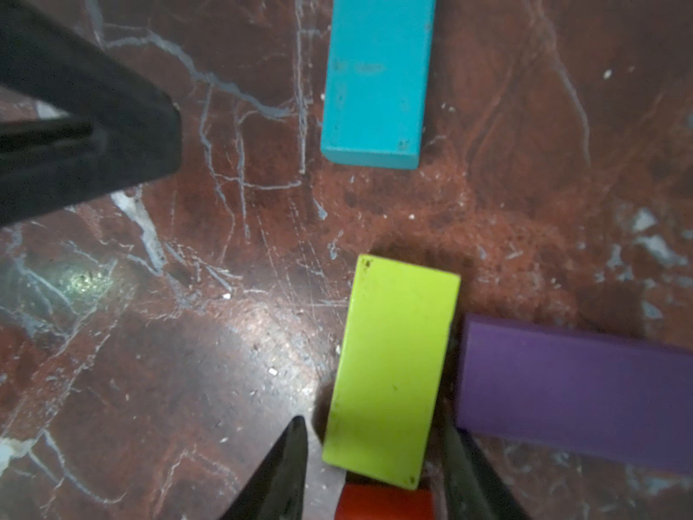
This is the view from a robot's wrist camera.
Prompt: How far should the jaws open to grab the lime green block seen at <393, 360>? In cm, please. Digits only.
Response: 2.9

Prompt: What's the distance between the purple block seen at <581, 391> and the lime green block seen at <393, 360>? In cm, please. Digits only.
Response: 5.1

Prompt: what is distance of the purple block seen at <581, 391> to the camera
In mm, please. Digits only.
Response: 78

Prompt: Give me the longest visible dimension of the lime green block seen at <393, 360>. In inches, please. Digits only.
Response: 2.4

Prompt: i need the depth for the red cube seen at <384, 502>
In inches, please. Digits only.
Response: 3.6

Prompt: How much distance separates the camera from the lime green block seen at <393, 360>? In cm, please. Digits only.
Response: 8.4

